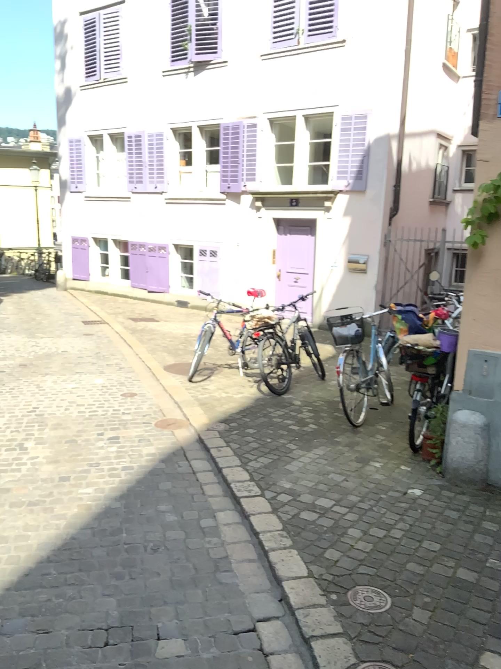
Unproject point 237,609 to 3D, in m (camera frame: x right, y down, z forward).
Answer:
(-0.06, 1.18, 2.39)

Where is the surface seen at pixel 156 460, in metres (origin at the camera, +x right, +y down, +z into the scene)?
(-0.68, 0.91, 4.00)

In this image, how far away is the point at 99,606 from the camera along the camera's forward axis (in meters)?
2.37

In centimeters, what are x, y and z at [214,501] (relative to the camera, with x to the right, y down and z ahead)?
(-23, 102, 337)

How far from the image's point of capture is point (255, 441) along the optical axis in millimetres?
4375

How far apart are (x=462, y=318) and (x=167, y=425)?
8.18 ft

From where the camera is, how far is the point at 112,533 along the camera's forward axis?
2979 mm

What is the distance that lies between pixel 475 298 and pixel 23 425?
367 centimetres

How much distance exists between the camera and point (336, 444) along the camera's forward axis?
14.5ft

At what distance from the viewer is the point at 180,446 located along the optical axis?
4250mm

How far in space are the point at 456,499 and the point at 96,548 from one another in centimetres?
221

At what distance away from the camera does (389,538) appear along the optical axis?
297 cm

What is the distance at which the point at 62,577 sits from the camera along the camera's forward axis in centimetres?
256

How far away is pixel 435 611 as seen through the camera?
2367mm

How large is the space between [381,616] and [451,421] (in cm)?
180

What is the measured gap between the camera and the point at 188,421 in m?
4.85

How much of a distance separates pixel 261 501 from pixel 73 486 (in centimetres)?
121

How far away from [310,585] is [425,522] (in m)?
0.99
